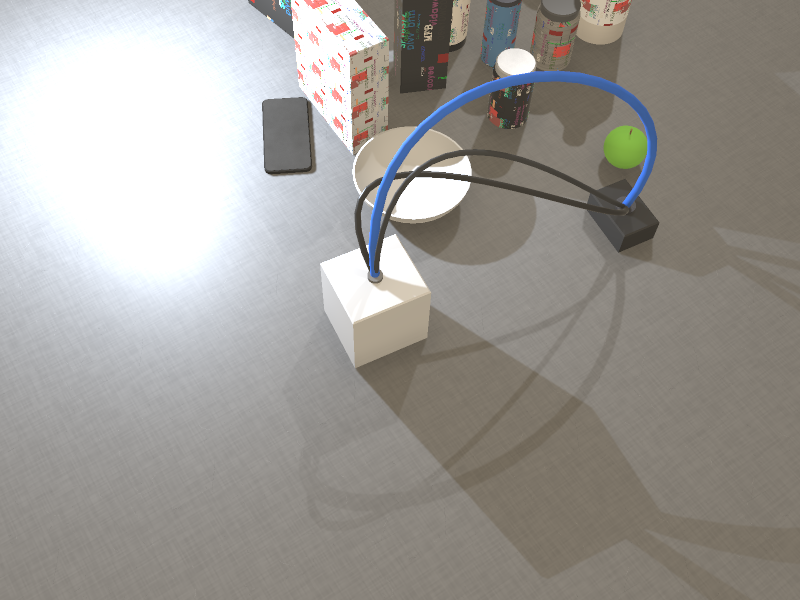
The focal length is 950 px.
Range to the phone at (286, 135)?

About 4.8 ft.

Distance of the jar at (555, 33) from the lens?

About 4.8 ft.

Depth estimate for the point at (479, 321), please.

About 4.2 ft.

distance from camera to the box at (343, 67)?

About 4.3 ft.

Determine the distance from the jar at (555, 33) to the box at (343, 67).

About 1.2 ft.

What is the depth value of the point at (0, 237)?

About 4.4 ft.

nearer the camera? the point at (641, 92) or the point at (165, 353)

The point at (165, 353).

